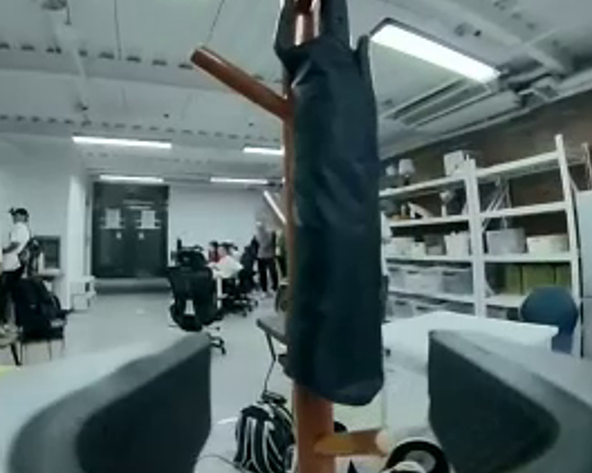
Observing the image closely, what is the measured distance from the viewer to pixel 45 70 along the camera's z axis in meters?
2.26

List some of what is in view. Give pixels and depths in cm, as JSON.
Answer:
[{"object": "umbrella", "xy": [333, 209], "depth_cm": 19.6}]

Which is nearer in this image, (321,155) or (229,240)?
(321,155)

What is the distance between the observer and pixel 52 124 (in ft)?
11.99

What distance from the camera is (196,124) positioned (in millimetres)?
4136

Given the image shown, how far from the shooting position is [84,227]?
16.383 ft

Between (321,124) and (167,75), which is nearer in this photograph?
(321,124)

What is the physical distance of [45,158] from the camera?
13.819 ft

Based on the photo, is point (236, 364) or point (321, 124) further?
point (236, 364)

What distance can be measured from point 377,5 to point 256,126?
8.848 ft

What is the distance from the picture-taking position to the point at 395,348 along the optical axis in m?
1.64

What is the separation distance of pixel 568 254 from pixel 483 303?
3.193 ft

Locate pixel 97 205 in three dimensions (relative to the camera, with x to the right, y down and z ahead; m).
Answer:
(-3.290, -0.427, 5.215)

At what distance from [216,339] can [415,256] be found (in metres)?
2.44

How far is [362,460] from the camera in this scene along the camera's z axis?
1.43 meters

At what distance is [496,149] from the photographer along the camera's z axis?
3.33 m

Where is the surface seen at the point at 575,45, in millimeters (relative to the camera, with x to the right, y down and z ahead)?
(2500, -1600, 2136)

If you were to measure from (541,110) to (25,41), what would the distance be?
4801 millimetres
